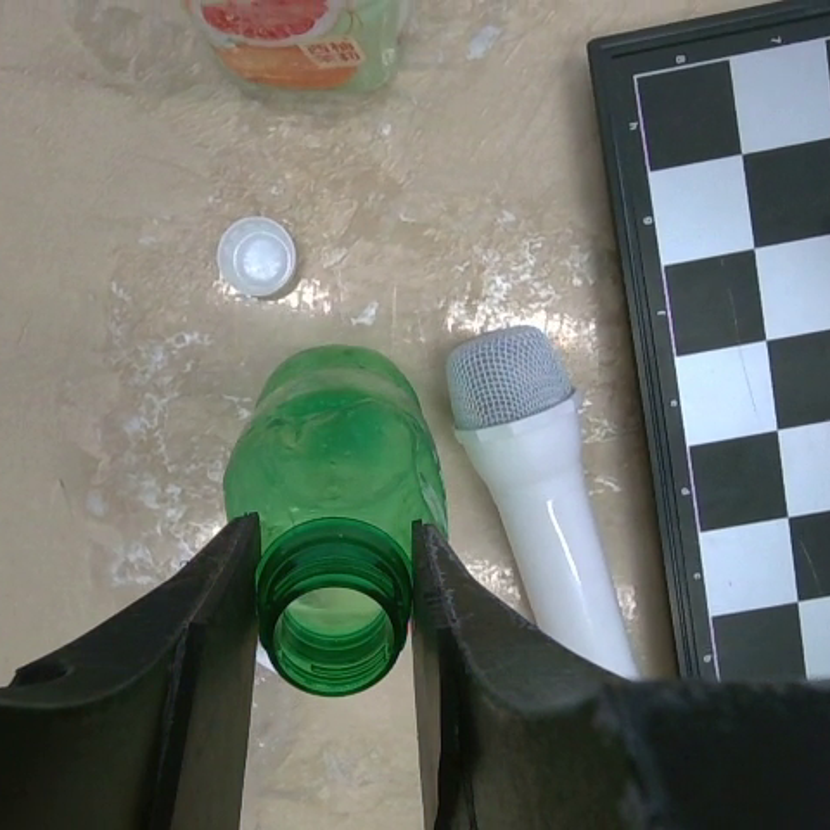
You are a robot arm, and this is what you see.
In the OpenGL convention, where the camera looks down the negative z axis, which object has a z value nearer to zero, the green bottle near (332, 459) or the white cap near (255, 255)?
1: the green bottle
2: the white cap
Answer: 1
If a radar at the camera scanned the scene, which of the green bottle near (332, 459) or the white cap near (255, 255) would give the shorter echo delay?
1: the white cap
2: the green bottle
Answer: 2
